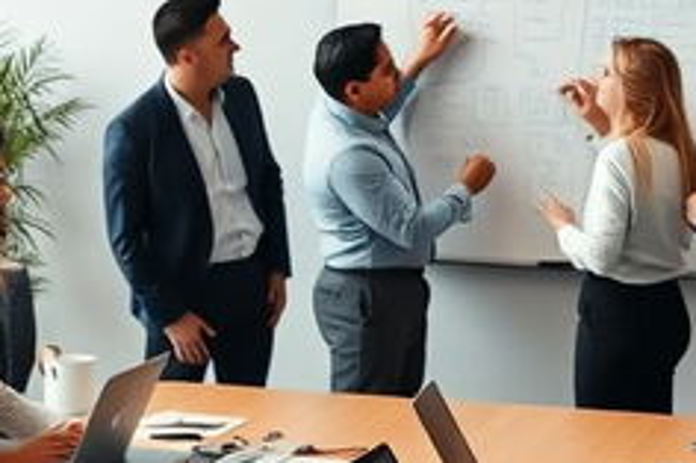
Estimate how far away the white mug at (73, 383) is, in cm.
487.5
